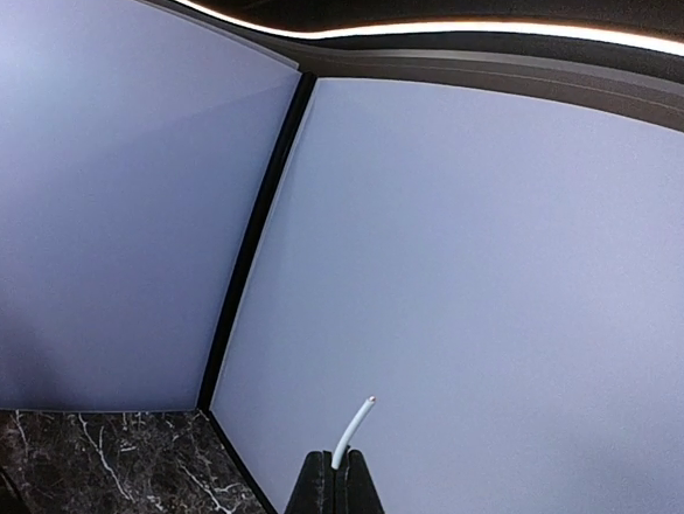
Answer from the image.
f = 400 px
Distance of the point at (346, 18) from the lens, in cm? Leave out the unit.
313.4

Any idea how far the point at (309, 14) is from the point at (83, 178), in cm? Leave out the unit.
347.2

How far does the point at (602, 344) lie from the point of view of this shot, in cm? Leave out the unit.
40.3

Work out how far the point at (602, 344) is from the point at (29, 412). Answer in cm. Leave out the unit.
111.0

